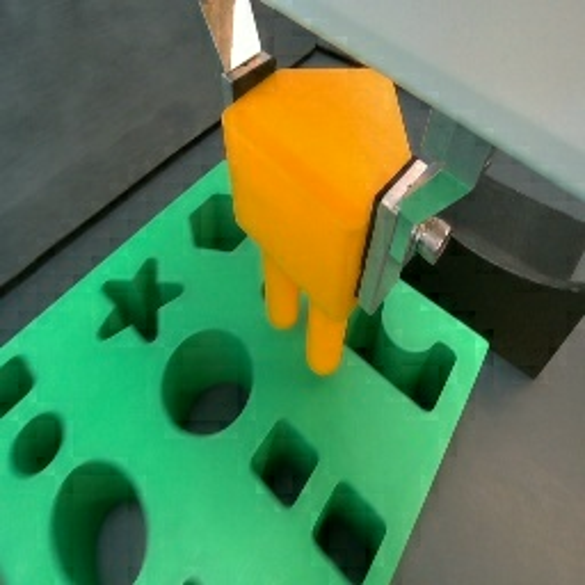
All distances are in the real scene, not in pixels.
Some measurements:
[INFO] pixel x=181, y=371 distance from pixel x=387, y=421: 12.6 centimeters
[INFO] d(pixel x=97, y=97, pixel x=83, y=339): 21.5 centimeters
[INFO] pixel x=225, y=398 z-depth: 25.2 centimeters
